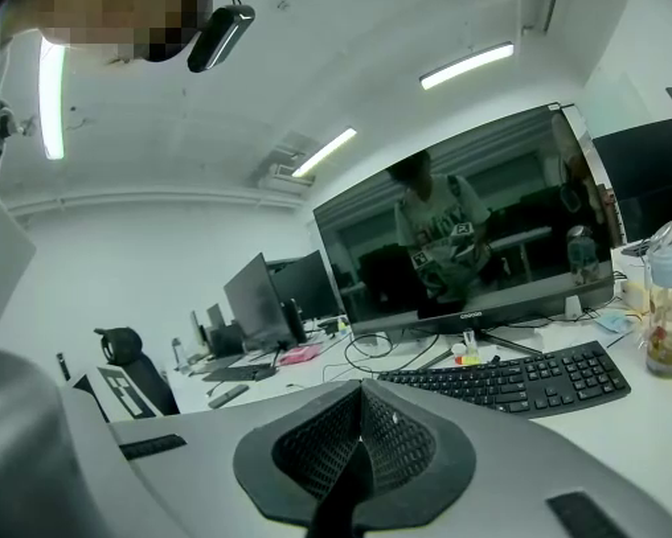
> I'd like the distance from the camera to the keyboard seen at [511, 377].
The camera is 21.3 centimeters from the keyboard seen at [511, 377].
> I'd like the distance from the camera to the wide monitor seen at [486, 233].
The camera is 30.6 centimeters from the wide monitor seen at [486, 233].
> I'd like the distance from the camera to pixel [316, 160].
The camera is 274.6 centimeters from pixel [316, 160].
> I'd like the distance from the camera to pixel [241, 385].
The camera is 63.9 centimeters from pixel [241, 385].
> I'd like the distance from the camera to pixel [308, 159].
The camera is 270.4 centimeters from pixel [308, 159].
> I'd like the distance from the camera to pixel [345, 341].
The camera is 80.8 centimeters from pixel [345, 341].
